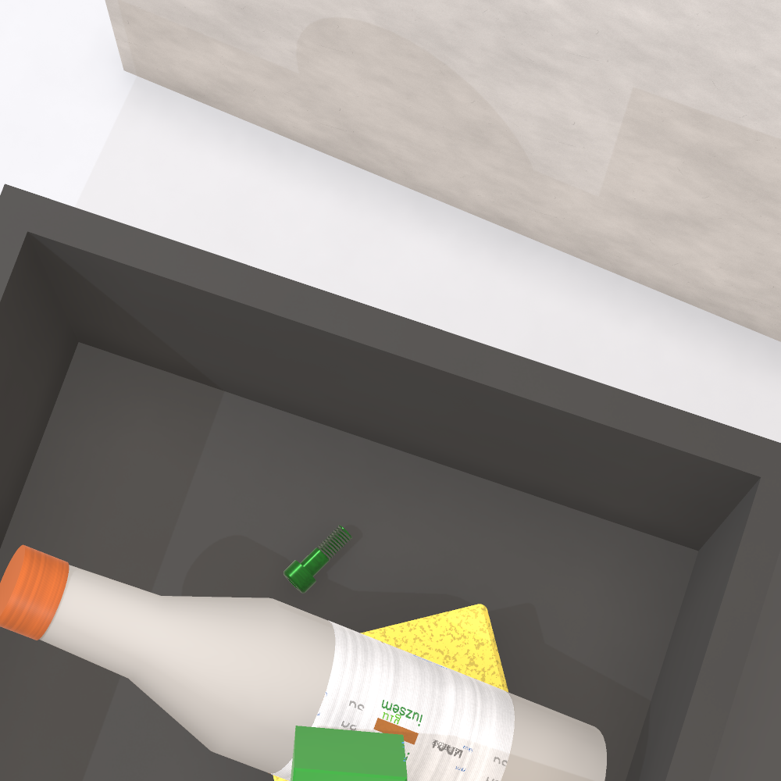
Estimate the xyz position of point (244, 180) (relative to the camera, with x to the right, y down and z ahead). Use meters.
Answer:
(-0.107, -0.154, 1.860)

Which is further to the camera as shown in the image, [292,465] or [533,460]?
[292,465]

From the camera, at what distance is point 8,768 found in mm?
1023

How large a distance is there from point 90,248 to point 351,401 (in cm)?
14.2

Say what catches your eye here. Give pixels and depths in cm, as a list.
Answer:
- bottle [291, 679]: 90.5 cm

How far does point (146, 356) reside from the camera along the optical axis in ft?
3.422

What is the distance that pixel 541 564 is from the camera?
1.044 metres

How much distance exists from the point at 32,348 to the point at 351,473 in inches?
6.01

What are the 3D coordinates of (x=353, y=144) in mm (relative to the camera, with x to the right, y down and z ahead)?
(-27, -176, 1816)

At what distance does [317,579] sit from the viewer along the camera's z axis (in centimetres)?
104.1

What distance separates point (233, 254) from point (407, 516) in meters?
0.824

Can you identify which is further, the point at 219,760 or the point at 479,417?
the point at 219,760

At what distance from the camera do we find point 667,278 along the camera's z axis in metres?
1.807

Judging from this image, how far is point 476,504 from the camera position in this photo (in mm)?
1049

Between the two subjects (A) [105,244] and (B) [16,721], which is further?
(B) [16,721]

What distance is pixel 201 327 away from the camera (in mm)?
955

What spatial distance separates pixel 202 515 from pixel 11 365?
13.4 centimetres

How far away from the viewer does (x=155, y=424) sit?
1.054 m
